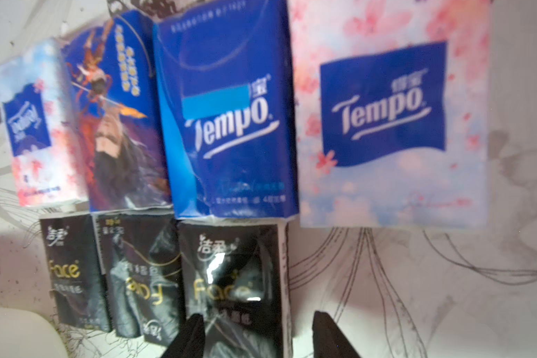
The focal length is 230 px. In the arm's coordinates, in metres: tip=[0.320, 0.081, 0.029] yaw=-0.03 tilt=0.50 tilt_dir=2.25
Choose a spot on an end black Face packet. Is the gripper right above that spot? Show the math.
End black Face packet: at (238, 277)
Where the gripper would land: (260, 327)
Offset right in the image ~ -0.009 m
Offset up in the image ~ 0.019 m
Image right, in the arm's axes = (cos(yaw), sin(yaw)) = (cos(-0.03), sin(-0.03)) = (1.000, -0.030)
Image up, in the arm's axes = (-sin(yaw), cos(yaw)) = (0.030, 1.000)
Move = offset right * image right + offset up * image up = -0.009 * (1.000, -0.030) + 0.019 * (0.030, 1.000) = (-0.008, 0.019) m
Target = tip + move = (0.320, 0.081) + (-0.008, 0.019) = (0.312, 0.100) m
Length of the move = sqrt((-0.008)**2 + 0.019**2) = 0.021 m
Lined up (within 0.02 m)? 0.021 >= 0.02, so no
